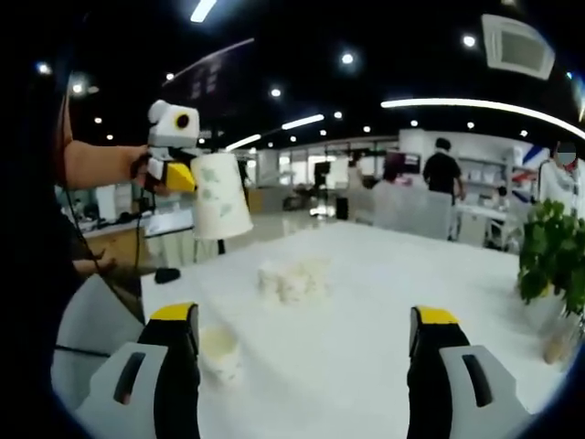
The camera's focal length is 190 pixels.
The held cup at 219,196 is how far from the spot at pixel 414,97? I'd say 4.13m.
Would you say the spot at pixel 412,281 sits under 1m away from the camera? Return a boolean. true
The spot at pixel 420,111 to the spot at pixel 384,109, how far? About 0.96m apart.
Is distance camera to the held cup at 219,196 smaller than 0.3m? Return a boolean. true
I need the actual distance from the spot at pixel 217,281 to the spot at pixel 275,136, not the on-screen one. Just about 5.49m.
